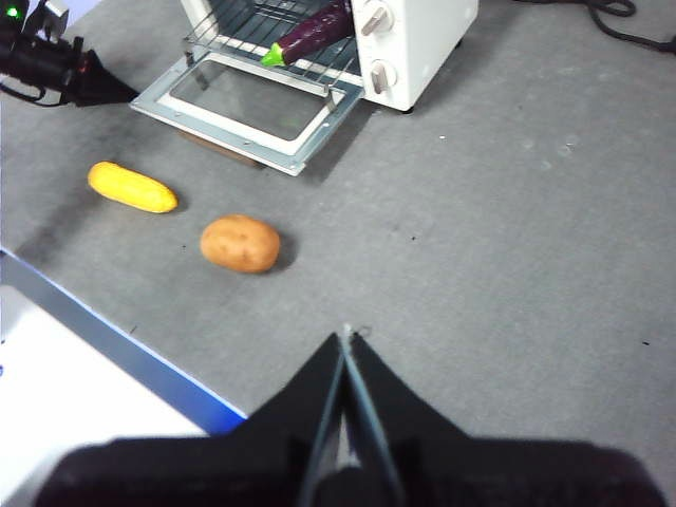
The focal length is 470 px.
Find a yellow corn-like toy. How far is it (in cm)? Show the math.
Location: (132, 187)
Edges: (126, 205), (139, 173)
Apparent size = √((139 - 126)² + (205 - 173)²) = 35 px
Real size ≈ 4.3 cm
Depth = focal length × real size / apparent size = 470 × 4.3 / 35 = 57.7 cm
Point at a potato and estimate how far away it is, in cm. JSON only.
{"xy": [240, 243], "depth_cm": 50.9}
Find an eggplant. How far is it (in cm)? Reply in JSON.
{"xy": [312, 30], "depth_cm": 58.2}
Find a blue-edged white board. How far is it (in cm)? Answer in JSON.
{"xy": [63, 360], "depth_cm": 52.7}
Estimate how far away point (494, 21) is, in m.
0.709
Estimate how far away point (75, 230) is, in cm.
61.8
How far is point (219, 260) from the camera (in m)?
0.524
